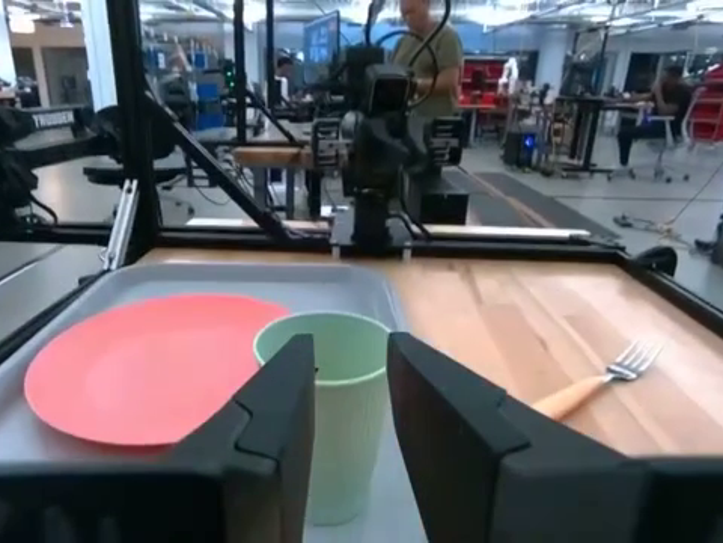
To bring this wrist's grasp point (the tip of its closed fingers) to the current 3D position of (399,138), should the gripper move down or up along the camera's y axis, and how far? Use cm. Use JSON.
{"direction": "up", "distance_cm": 17.7}

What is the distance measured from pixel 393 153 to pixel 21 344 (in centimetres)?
43.9

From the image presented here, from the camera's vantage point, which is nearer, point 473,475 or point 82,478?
point 82,478

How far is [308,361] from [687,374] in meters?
0.489

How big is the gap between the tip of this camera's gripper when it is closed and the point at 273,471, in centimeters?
5.9

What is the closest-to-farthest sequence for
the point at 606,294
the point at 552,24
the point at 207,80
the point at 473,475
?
the point at 473,475
the point at 606,294
the point at 207,80
the point at 552,24

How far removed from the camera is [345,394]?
0.794 feet

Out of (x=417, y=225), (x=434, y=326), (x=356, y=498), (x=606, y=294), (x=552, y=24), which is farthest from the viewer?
(x=552, y=24)

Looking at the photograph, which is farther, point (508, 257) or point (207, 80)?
point (207, 80)

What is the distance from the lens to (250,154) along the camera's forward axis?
1.988 metres

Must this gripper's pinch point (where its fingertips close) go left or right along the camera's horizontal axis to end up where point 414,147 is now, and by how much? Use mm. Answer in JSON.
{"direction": "right", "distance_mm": 57}

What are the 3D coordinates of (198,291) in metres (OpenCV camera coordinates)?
(-0.206, 0.025, 0.598)

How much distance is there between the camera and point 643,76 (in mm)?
4984

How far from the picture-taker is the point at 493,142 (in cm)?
546.0

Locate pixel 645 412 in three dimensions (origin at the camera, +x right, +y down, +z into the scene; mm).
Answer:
(221, 110, 404)

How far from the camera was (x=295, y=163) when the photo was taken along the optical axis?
1914 mm

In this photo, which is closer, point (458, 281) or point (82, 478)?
point (82, 478)

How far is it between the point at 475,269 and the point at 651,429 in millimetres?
354

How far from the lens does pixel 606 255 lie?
0.762m

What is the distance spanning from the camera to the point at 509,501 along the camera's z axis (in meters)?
0.060

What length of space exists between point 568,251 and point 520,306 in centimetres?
21.7

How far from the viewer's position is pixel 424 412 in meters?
0.085

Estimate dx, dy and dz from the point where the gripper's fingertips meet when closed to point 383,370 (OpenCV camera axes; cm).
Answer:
(1.1, 3.1, 14.1)

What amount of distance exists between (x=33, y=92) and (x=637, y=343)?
553.0 centimetres

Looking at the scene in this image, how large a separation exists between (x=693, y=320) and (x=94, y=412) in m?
0.620

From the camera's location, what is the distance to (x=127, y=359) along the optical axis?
0.439 meters

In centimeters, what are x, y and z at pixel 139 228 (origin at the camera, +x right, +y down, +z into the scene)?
(-35.6, -6.9, 75.2)
